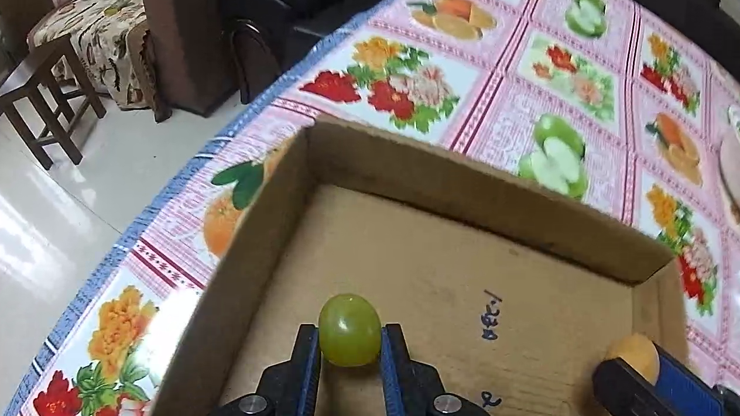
Give the depth of the green grape at (x=348, y=322) relative to the camera. A rough figure will do.

approx. 4 in

0.35 in: is the green grape at (x=348, y=322) wider than that?

yes

Depth estimate for the shallow cardboard box at (x=420, y=229), please. A rough figure will do.

approx. 7 in

